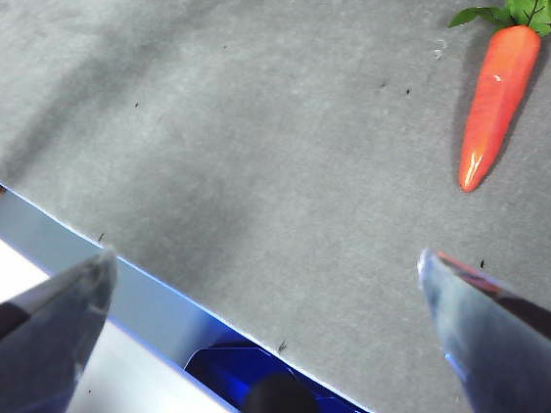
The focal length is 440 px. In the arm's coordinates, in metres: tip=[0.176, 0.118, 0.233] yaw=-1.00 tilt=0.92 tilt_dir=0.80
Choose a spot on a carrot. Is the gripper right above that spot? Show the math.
Carrot: at (496, 106)
Going straight down, the gripper lands at: (357, 358)
Gap right in the picture ≈ 0.126 m
Gap up in the picture ≈ 0.172 m
Picture right, in the arm's axes = (cos(yaw), sin(yaw)) = (cos(-1.00), sin(-1.00)) = (0.540, -0.841)
Picture up, in the arm's axes = (-sin(yaw), cos(yaw)) = (0.841, 0.540)
Move = gap right × picture right + gap up × picture up = 0.126 × (0.540, -0.841) + 0.172 × (0.841, 0.540) = (0.213, -0.013) m
Goal = tip + move = (0.176, 0.118) + (0.213, -0.013) = (0.389, 0.105) m
Distance to move = √(0.213² + (-0.013)²) = 0.213 m
Lined up (within 0.02 m)? 0.213 ≥ 0.02, so no
